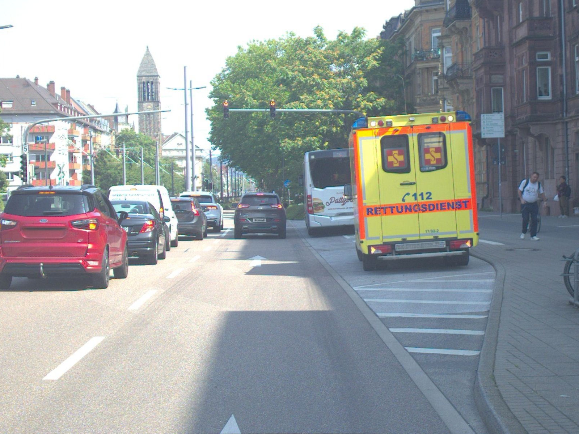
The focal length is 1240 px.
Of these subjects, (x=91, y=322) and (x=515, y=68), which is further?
(x=515, y=68)

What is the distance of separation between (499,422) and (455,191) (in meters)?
14.1

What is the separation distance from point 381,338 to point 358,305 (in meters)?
3.59

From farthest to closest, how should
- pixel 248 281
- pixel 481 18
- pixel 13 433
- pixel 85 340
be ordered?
1. pixel 481 18
2. pixel 248 281
3. pixel 85 340
4. pixel 13 433

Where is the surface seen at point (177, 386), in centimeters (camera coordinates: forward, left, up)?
(972, 88, -132)

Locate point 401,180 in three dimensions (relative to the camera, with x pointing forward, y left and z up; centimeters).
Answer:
(2180, -196, 63)

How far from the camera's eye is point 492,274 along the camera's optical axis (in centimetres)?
2038

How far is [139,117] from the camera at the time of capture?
60.3 metres

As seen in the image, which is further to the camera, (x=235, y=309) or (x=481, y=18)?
(x=481, y=18)

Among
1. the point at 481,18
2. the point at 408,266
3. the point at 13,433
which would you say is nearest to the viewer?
the point at 13,433

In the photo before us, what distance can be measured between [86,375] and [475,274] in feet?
37.5

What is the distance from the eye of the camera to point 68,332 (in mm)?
13425

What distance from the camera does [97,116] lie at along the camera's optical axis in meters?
60.1

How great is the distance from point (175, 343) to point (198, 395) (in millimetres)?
3240

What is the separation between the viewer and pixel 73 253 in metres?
18.6

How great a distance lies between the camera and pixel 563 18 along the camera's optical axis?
53.9m

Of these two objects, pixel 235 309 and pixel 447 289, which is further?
pixel 447 289

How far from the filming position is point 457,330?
43.5 feet

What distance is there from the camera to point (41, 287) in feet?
63.9

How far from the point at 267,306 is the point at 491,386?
7.79 m

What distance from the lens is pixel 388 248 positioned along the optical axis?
71.6 feet

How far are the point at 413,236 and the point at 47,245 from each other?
21.7 ft

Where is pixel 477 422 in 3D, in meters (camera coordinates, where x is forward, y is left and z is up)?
(8.40, -1.27, -1.38)
